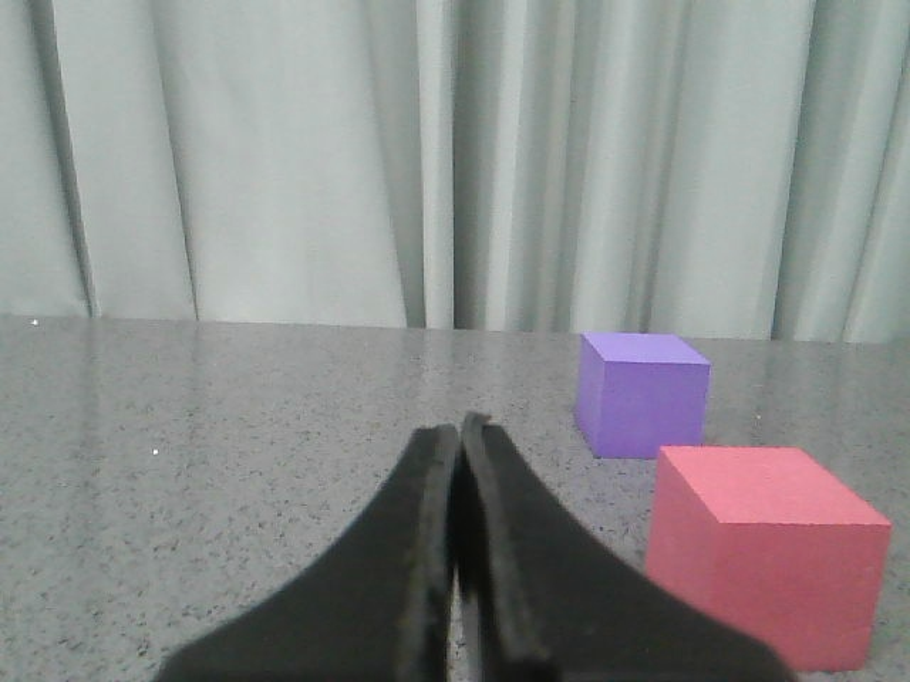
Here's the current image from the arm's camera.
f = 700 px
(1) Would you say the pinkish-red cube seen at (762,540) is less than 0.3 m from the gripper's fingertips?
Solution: Yes.
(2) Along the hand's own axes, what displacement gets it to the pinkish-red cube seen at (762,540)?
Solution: 0.103 m to the right; 0.081 m down; 0.093 m forward.
